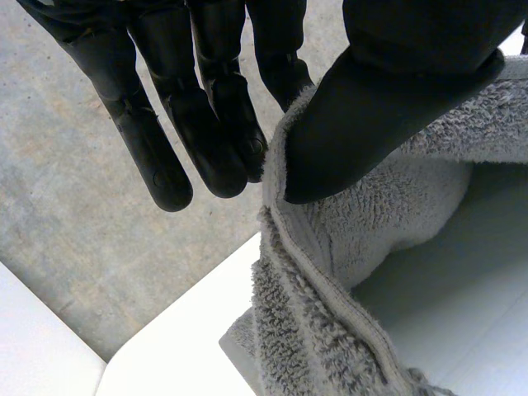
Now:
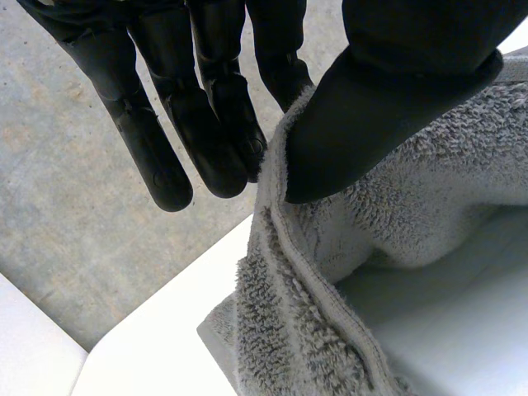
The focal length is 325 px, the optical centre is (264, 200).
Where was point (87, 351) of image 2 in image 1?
[106, 362]
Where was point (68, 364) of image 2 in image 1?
[88, 374]
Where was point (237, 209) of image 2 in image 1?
[254, 219]
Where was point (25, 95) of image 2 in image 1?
[47, 108]
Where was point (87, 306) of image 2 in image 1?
[106, 316]
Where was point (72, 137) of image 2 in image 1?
[92, 148]
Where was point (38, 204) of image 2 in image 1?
[59, 214]
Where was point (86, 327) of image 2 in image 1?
[104, 337]
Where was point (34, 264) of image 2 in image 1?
[54, 274]
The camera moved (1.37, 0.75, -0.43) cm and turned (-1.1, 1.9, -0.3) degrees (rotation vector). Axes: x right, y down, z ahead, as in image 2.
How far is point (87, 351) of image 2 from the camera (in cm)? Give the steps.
Same point in image 1: (106, 362)
Lens distortion: small
Corrected for the turn = (106, 362) rotated by (1.1, -1.9, 0.3) degrees = (93, 356)
Parallax in x = 93 − 87 = 6 px, too small to triangulate
Depth ≈ 66.1 cm
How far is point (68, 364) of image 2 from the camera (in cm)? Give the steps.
Same point in image 1: (88, 374)
Lens distortion: small
Corrected for the turn = (88, 374) rotated by (1.1, -1.9, 0.3) degrees = (75, 368)
Parallax in x = 75 − 68 = 7 px, too small to triangulate
Depth ≈ 57.4 cm
